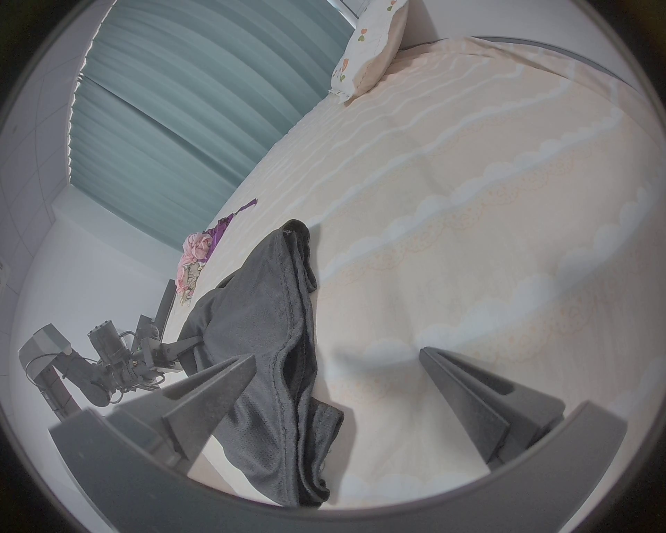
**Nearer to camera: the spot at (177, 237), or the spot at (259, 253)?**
spot at (259, 253)

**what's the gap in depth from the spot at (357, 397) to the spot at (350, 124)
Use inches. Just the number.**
7.9

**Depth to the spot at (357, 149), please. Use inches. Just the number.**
8.6

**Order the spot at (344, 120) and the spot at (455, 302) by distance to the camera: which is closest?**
spot at (455, 302)

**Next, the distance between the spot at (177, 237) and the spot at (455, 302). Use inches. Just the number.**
118.4

